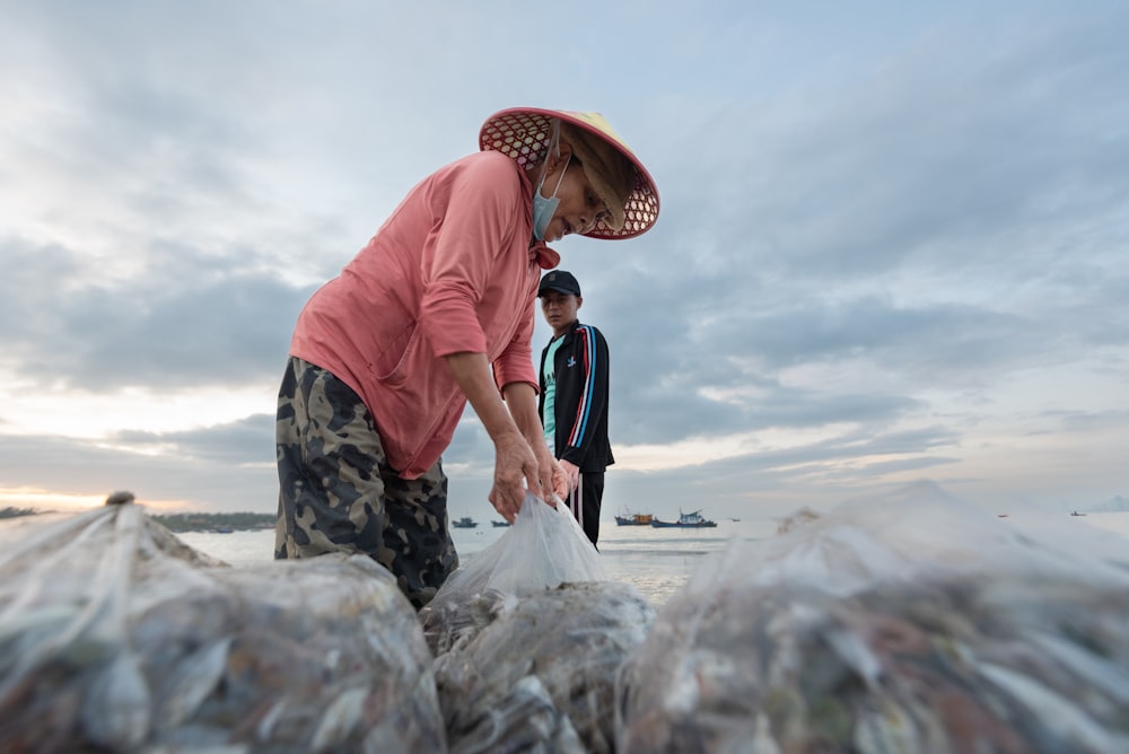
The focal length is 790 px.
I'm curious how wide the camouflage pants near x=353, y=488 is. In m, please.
The real width of the camouflage pants near x=353, y=488 is roughly 0.48m.
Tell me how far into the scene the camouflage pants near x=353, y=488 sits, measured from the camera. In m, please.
The depth of the camouflage pants near x=353, y=488 is 1.46m.
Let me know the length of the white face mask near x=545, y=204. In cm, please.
The estimated length of the white face mask near x=545, y=204 is 18cm.
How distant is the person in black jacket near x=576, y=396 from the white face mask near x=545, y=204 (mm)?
The vector from the white face mask near x=545, y=204 to the person in black jacket near x=576, y=396 has a length of 1960mm.
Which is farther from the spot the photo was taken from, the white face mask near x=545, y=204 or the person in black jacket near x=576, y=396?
Of the white face mask near x=545, y=204 and the person in black jacket near x=576, y=396, the more remote from the camera is the person in black jacket.
